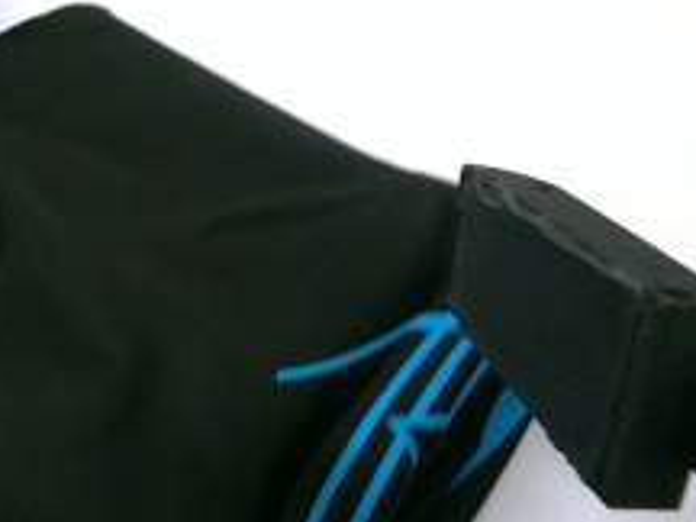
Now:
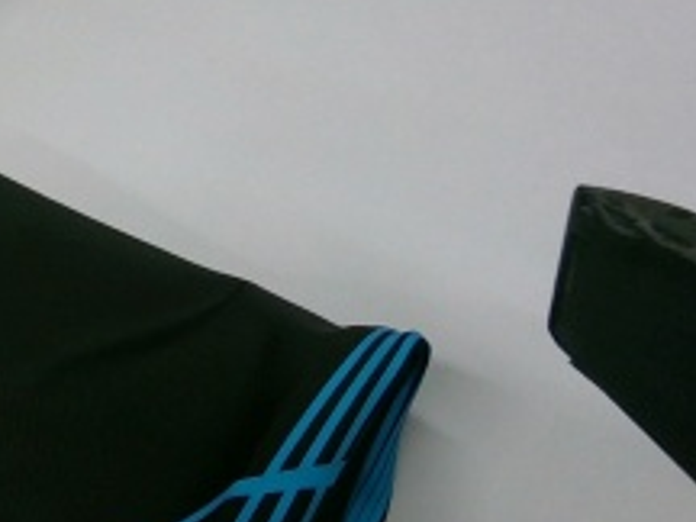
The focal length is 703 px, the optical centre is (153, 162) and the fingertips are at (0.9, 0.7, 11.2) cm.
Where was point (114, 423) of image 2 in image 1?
[273, 273]
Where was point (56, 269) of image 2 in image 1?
[218, 136]
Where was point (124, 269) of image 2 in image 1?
[286, 144]
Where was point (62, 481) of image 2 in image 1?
[224, 315]
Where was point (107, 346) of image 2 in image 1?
[266, 209]
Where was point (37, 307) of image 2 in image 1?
[198, 167]
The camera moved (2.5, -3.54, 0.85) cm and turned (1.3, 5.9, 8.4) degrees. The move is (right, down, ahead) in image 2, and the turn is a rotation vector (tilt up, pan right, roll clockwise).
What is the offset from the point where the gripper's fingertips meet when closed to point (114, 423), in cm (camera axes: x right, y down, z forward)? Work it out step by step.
In image 1: (273, 273)
Lens distortion: small
Corrected for the turn = (273, 273) rotated by (-1.3, -5.9, -8.4) degrees = (216, 274)
Parallax in y = 274 - 423 = -149 px
Pixels from centre = 274 - 162 = 112 px
Depth = (focal length * move down - pixels from centre * move ahead) / parallax = (703 * (-3.54) - 112 * 0.85) / (-149) = (-2488.62 - 95.2) / (-149) = -2583.82 / (-149) = 17.3 cm
Right of the camera = (x - centre x) * depth / focal length = (114 - 153) * 17.3 / 703 = -1.0 cm
Down from the camera = (y - centre y) * depth / focal length = (423 - 162) * 17.3 / 703 = 6.4 cm
Offset = (right, down, depth) - fingertips = (-1.0, 6.4, 17.3) - (0.9, 0.7, 11.2) = (-1.9, 5.7, 6.1) cm
Would the fingertips close on that exact spot? no
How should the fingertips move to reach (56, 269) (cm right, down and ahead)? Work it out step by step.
In image 1: (218, 136)
Lens distortion: small
Corrected for the turn = (218, 136) rotated by (-1.3, -5.9, -8.4) degrees = (142, 148)
Parallax in y = 148 - 269 = -121 px
Pixels from centre = 148 - 162 = -14 px
Depth = (focal length * move down - pixels from centre * move ahead) / parallax = (703 * (-3.54) - (-14) * 0.85) / (-121) = (-2488.62 - (-11.9)) / (-121) = -2476.72 / (-121) = 20.5 cm
Right of the camera = (x - centre x) * depth / focal length = (56 - 153) * 20.5 / 703 = -2.8 cm
Down from the camera = (y - centre y) * depth / focal length = (269 - 162) * 20.5 / 703 = 3.1 cm
Offset = (right, down, depth) - fingertips = (-2.8, 3.1, 20.5) - (0.9, 0.7, 11.2) = (-3.7, 2.4, 9.3) cm
Would the fingertips close on that exact spot? no
